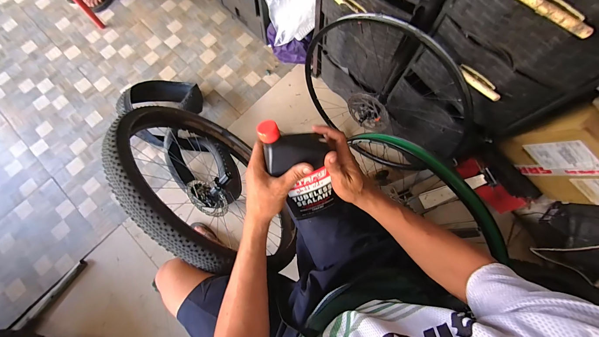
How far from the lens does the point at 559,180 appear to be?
2.461ft

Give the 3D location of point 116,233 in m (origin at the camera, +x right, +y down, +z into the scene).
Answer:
(-0.768, 0.274, 1.089)

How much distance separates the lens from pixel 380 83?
94.4 cm

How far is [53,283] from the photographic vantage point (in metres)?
1.079

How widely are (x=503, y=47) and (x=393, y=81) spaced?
14.66 inches

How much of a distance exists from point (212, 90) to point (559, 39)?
3.936ft

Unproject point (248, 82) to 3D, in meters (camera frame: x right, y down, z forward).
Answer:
(-0.248, -0.421, 1.267)

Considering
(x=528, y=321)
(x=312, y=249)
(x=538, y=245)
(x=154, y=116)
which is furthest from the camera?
(x=538, y=245)

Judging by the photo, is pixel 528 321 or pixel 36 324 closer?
pixel 528 321

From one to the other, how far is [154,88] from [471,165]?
1.335 meters

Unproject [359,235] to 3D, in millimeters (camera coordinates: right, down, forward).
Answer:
(127, 142, 552)

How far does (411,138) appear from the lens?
96.1 centimetres

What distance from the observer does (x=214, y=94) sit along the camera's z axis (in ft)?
4.117

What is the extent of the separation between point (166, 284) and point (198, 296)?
0.294 feet

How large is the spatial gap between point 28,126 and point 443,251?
1753 millimetres

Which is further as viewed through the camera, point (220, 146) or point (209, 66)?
point (209, 66)

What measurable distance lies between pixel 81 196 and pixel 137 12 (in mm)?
994

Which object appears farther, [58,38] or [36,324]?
[58,38]

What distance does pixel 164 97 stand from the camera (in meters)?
1.208

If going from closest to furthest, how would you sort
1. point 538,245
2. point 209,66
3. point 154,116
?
point 154,116 < point 538,245 < point 209,66

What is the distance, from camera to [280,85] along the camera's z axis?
1.254m

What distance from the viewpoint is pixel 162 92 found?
3.927 feet

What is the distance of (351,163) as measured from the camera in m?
0.432
